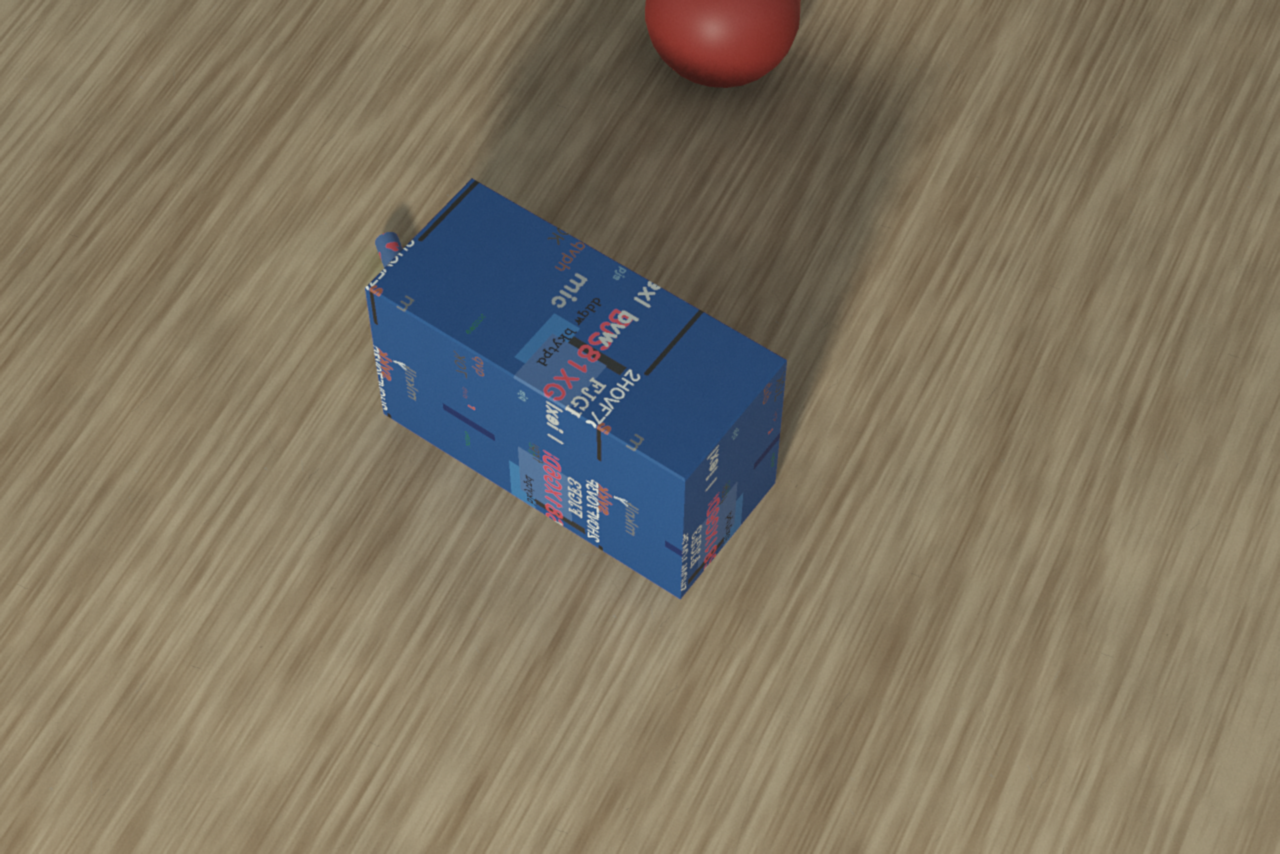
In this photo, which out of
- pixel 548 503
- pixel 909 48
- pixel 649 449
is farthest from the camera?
pixel 909 48

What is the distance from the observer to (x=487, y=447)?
0.968 m

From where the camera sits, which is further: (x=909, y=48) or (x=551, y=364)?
(x=909, y=48)

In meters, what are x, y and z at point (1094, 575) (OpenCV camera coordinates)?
(0.180, 0.059, 0.967)

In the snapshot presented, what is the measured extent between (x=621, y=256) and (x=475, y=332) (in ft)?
0.484

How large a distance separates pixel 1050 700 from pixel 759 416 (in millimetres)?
157

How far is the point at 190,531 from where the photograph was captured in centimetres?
97.6

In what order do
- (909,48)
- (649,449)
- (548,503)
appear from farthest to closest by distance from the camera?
1. (909,48)
2. (548,503)
3. (649,449)

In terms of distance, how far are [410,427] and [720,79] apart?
216mm

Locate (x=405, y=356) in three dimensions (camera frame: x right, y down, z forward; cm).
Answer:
(-9.2, -2.8, 95.5)

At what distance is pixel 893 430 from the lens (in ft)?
3.296

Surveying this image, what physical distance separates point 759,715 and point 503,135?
1.009 feet

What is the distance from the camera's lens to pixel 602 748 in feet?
3.032

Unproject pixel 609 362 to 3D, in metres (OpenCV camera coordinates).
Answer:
(-0.011, -0.024, 0.915)

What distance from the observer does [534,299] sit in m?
0.931

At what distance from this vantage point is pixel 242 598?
3.147 feet

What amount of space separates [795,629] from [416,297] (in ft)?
0.643

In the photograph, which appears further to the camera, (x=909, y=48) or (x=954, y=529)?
(x=909, y=48)

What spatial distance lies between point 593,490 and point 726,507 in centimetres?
5.3

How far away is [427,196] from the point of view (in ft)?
3.515

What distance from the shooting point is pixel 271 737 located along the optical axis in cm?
92.6

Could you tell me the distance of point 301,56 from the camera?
111.6 cm
